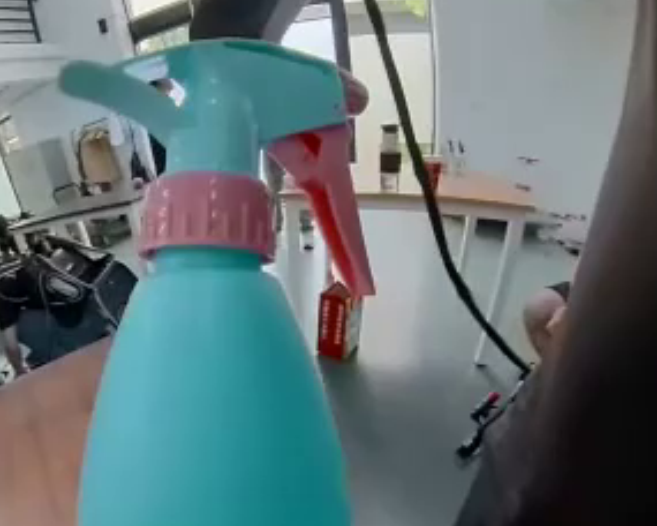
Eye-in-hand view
The estimated distance from the pink collar at (220, 213) to the teal spray bottle at (220, 492) is seven centimetres.
Looking at the point at (56, 395) and the point at (227, 384), what sits nearer the lens is the point at (227, 384).
For the teal spray bottle at (220, 492) versus the pink collar at (220, 213), the deeper object is the pink collar.
The range offset of the point at (487, 444) beyond the point at (192, 307) is twenty-eight centimetres.
The depth of the point at (436, 289) is two hundred forty centimetres.
The distance from the camera to the point at (104, 167) is three hundred eighty centimetres.
The camera sees the point at (222, 335) at a depth of eight centimetres.
